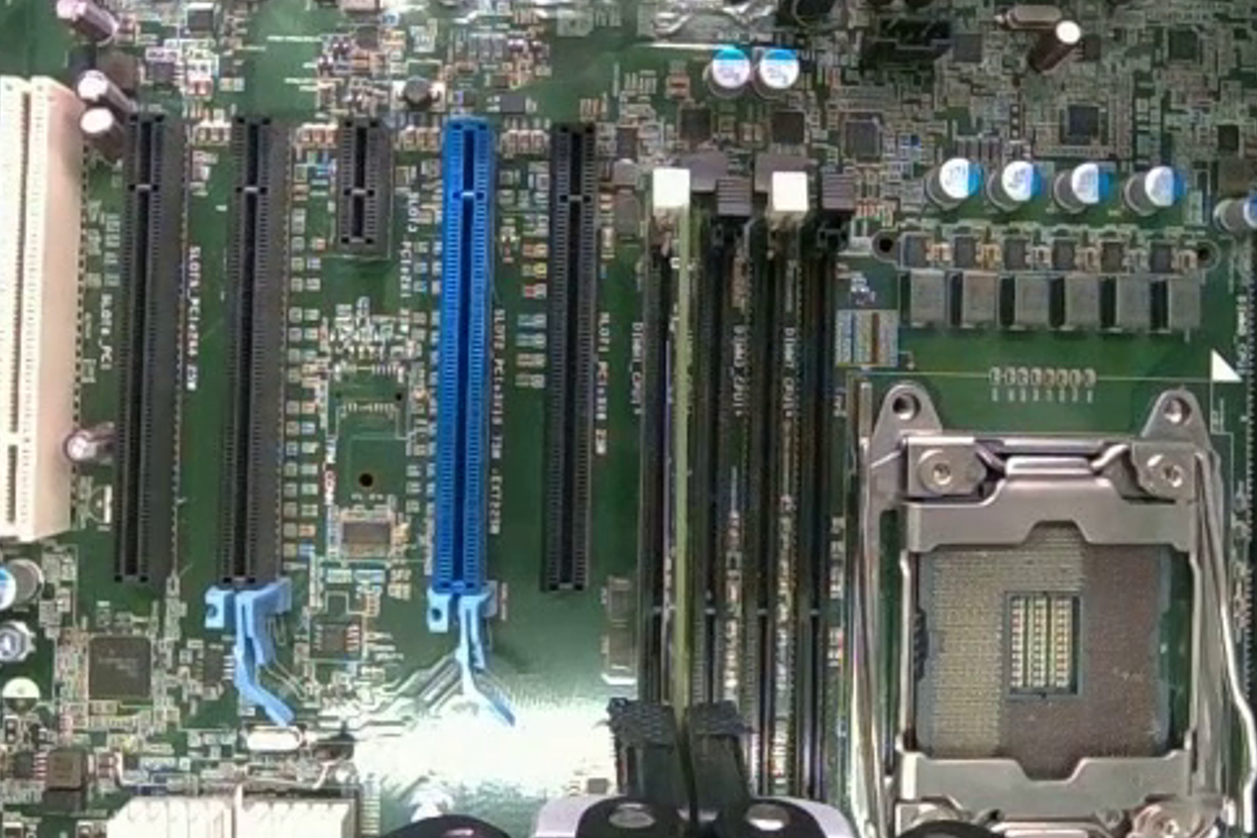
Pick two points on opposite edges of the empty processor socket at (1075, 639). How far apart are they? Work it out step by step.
Actual size ≈ 7.6 cm
Endpoints: (855, 631), (1235, 646)
Size in pixels = √((1235 - 855)² + (646 - 631)²) = 380 px
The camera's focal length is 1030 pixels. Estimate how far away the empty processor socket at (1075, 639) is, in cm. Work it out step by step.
Distance from the camera = focal length × actual size / size in pixels = 1030 × 7.6 / 380 = 20.6 cm
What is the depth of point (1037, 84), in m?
0.209
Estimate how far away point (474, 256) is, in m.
0.199
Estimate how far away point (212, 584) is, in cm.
20.1
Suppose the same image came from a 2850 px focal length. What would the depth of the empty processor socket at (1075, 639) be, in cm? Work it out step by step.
Distance from the camera = focal length × actual size / size in pixels = 2850 × 7.6 / 380 = 57.0 cm
